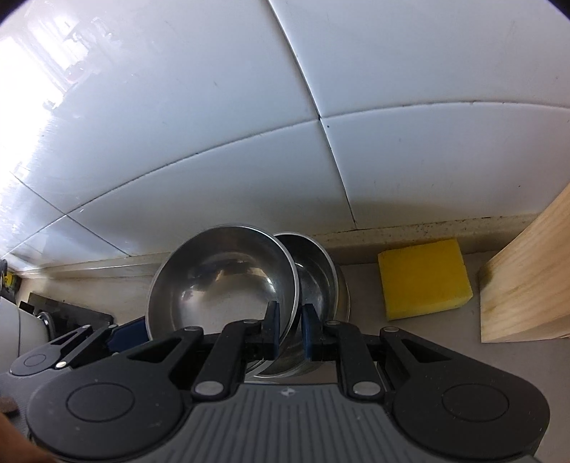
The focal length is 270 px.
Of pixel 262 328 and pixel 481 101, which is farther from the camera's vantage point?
pixel 481 101

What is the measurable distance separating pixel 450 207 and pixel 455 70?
0.153m

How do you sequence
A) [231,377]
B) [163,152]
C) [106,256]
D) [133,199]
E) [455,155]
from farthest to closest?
[106,256] → [133,199] → [163,152] → [455,155] → [231,377]

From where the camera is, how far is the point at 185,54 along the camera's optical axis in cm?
12.5

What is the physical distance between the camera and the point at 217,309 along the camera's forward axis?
0.549 feet

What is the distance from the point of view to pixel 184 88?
0.147m

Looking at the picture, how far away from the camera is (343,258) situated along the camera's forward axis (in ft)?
0.982

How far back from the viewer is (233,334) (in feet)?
0.278

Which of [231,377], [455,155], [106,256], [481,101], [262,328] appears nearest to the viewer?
[231,377]

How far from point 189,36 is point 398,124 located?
0.144 meters

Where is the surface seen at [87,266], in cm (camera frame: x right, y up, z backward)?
(-45.5, -7.3, -48.8)

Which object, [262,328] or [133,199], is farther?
[133,199]

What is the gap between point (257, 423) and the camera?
0.043 metres

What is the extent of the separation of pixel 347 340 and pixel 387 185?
0.170 m

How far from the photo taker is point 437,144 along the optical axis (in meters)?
0.168

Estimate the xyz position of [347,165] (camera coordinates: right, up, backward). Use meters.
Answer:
(0.049, 0.052, -0.203)

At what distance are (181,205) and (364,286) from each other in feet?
0.720

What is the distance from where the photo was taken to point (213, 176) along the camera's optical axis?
22.7 centimetres

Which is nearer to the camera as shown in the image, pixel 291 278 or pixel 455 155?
pixel 291 278

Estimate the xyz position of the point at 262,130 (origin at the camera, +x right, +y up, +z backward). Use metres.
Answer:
(-0.016, 0.071, -0.179)

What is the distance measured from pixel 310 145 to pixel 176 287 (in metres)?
0.137

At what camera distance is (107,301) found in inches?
17.97

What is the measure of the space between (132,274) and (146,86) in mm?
407
